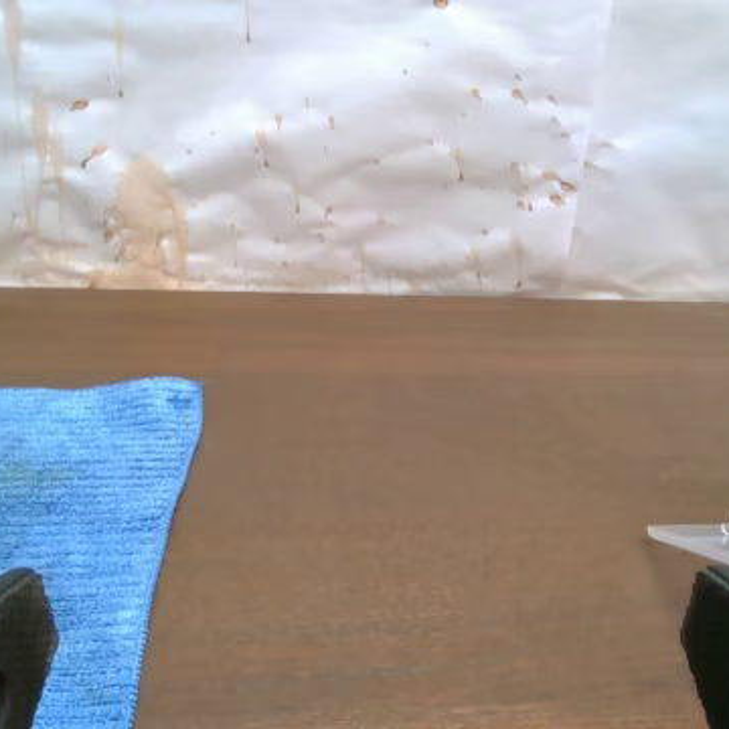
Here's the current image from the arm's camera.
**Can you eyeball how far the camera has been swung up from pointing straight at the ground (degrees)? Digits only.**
60

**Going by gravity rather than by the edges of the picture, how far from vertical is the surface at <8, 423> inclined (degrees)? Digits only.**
90

